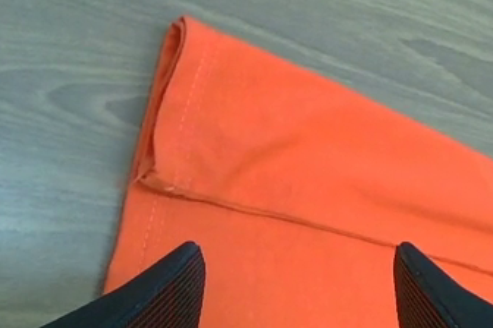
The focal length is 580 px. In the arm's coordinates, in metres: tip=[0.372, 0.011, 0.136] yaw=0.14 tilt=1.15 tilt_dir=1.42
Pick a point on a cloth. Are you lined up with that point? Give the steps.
Cloth: at (297, 179)
Where the gripper would land, going straight down: (153, 262)
Gap right in the picture ≈ 0.071 m
Gap up in the picture ≈ 0.044 m
Picture right, in the arm's axes = (cos(yaw), sin(yaw)) = (cos(0.14), sin(0.14)) = (0.990, 0.140)
Picture up, in the arm's axes = (-sin(yaw), cos(yaw)) = (-0.140, 0.990)
Move = gap right × picture right + gap up × picture up = 0.071 × (0.990, 0.140) + 0.044 × (-0.140, 0.990) = (0.064, 0.053) m
Goal = tip + move = (0.372, 0.011) + (0.064, 0.053) = (0.436, 0.064) m
Distance to move = √(0.064² + 0.053²) = 0.083 m
Lined up (within 0.02 m)? 0.083 ≥ 0.02, so no
